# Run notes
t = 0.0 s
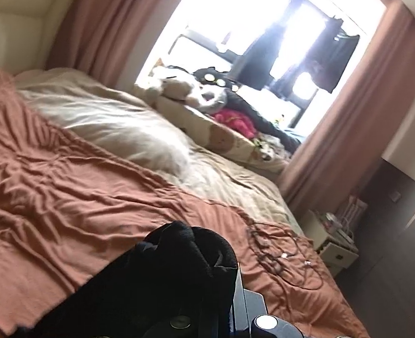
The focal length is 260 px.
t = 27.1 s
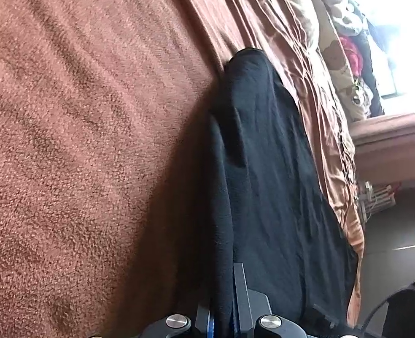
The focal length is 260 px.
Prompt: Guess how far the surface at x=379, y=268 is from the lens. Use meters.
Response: 1.51 metres

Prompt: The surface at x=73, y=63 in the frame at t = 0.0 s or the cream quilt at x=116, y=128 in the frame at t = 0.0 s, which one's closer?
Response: the cream quilt at x=116, y=128 in the frame at t = 0.0 s

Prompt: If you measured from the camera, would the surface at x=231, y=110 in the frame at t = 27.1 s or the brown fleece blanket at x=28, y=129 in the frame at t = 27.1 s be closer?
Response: the brown fleece blanket at x=28, y=129 in the frame at t = 27.1 s

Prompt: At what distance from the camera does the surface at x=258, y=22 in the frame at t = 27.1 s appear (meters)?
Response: 0.46 metres

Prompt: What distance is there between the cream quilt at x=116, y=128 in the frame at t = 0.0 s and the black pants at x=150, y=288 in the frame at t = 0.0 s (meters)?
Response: 0.99 metres

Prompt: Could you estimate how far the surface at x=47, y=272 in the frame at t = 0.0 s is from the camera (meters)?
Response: 0.43 metres

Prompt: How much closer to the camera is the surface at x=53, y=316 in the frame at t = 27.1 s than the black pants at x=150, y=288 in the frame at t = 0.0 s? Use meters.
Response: 0.03 metres

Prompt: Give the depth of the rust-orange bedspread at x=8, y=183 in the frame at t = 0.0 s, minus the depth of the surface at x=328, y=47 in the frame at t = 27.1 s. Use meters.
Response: -0.94 metres

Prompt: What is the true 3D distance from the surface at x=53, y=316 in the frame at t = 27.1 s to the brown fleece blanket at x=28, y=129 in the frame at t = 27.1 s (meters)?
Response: 0.07 metres

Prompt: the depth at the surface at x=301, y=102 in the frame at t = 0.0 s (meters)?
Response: 2.52 metres

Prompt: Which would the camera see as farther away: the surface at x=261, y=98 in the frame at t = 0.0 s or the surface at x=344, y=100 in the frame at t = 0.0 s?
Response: the surface at x=261, y=98 in the frame at t = 0.0 s

